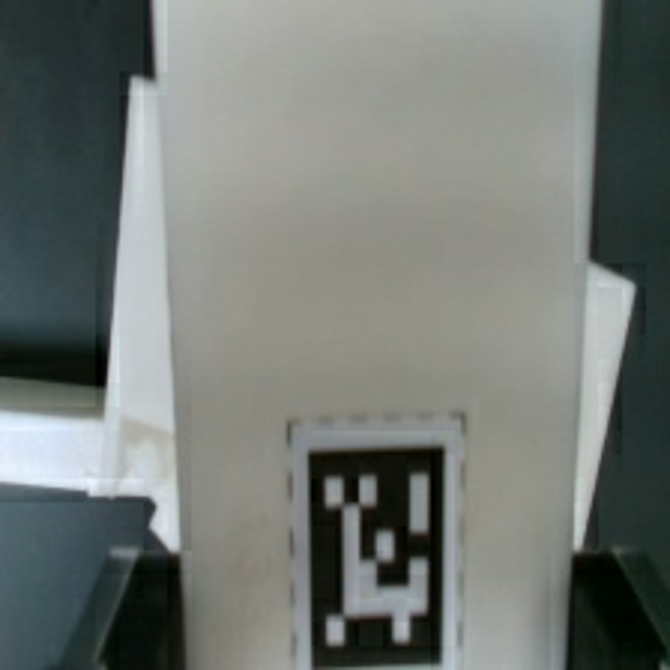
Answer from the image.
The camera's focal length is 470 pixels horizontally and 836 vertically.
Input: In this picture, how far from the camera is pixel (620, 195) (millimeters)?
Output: 243
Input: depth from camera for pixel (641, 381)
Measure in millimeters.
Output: 255
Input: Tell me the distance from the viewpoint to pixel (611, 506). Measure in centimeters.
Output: 26.4
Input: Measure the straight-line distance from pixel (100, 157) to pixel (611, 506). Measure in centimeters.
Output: 29.1
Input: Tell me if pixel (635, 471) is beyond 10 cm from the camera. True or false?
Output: true
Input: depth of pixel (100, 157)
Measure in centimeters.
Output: 23.8
